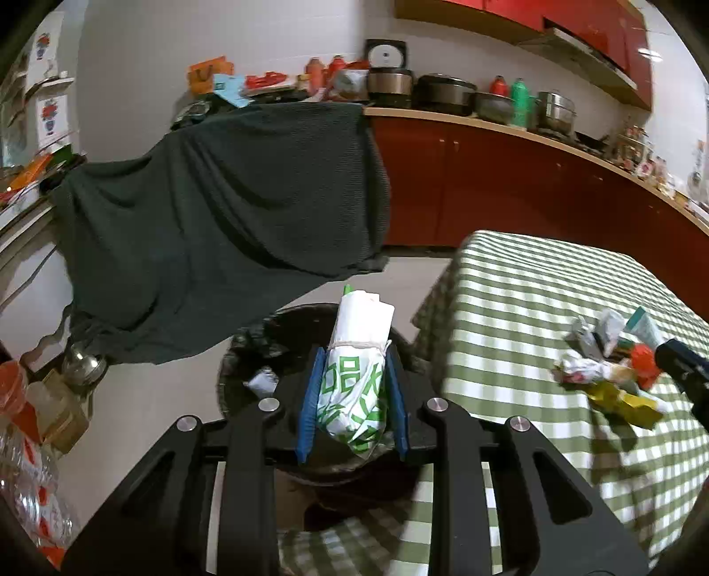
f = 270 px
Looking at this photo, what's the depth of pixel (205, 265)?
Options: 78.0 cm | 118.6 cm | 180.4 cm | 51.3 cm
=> 118.6 cm
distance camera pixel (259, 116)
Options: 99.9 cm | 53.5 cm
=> 99.9 cm
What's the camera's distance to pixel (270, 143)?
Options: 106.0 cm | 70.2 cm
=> 106.0 cm
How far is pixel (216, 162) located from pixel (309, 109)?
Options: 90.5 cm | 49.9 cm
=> 49.9 cm
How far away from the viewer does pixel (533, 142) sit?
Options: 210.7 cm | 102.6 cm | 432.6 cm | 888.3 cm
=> 102.6 cm
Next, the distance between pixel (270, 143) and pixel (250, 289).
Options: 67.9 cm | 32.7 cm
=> 67.9 cm
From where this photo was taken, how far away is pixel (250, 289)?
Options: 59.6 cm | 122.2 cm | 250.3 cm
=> 122.2 cm
